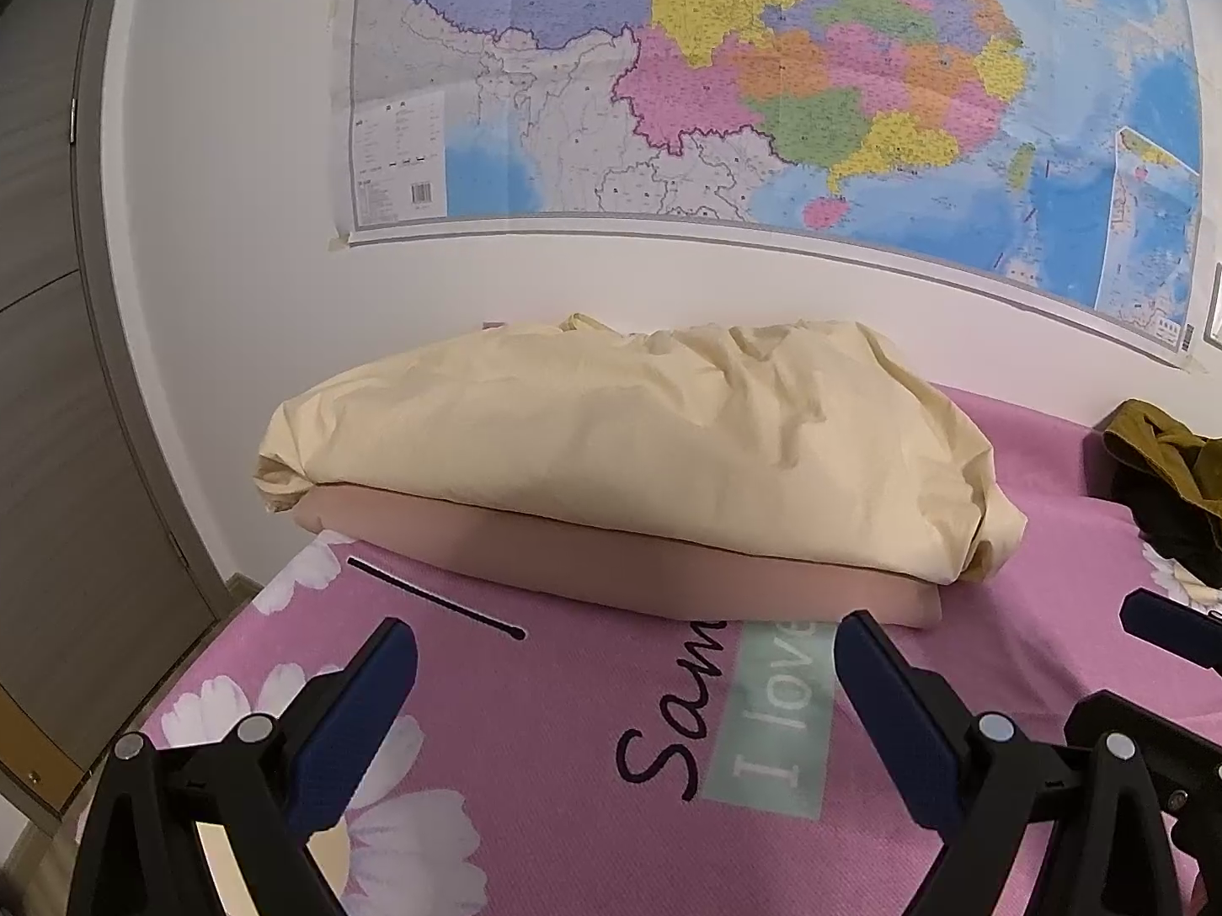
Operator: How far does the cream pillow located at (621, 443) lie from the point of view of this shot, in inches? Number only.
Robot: 9.5
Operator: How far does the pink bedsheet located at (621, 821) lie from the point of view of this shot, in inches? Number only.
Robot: 6.0
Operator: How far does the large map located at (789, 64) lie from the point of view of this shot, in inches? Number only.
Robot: 12.0
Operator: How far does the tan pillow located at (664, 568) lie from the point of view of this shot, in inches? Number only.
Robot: 9.2
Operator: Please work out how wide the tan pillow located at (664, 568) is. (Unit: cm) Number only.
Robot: 3.6
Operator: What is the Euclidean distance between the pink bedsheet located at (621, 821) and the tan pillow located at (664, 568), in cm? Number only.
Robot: 11.5
